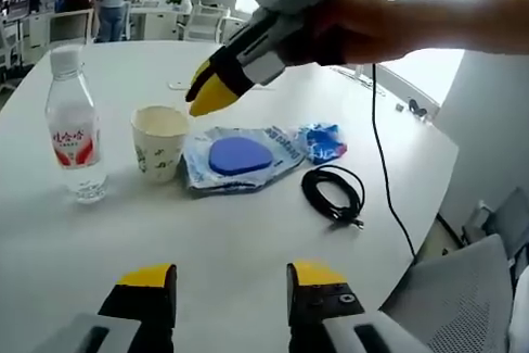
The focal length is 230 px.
the cup at 159,138 overall length: 10 cm.
the cup at 159,138 depth estimate: 23 cm.
